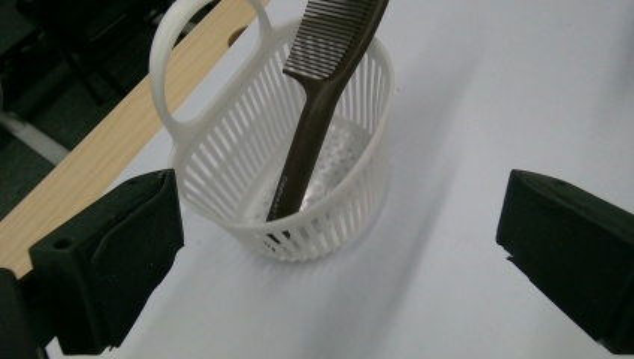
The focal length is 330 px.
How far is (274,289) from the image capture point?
0.711ft

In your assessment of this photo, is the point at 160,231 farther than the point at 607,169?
No

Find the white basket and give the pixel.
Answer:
[332, 222]

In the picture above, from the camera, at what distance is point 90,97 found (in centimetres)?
138.6

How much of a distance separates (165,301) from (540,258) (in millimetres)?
226

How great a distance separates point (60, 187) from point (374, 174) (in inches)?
12.33

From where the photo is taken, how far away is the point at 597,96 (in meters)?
0.252

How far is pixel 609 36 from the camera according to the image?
279 millimetres

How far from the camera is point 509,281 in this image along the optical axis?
0.650 feet

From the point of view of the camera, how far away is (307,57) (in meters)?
0.193

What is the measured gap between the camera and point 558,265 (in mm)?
74

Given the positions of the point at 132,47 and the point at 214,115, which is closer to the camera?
the point at 214,115

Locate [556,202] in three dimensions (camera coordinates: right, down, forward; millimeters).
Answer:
(54, 5, 72)

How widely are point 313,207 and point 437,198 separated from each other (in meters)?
0.125

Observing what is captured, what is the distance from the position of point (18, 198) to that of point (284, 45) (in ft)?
4.753

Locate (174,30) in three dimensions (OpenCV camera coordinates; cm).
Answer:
(-6.1, -6.4, 13.8)

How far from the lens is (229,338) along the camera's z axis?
20.6 cm

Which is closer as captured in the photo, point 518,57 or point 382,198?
point 382,198
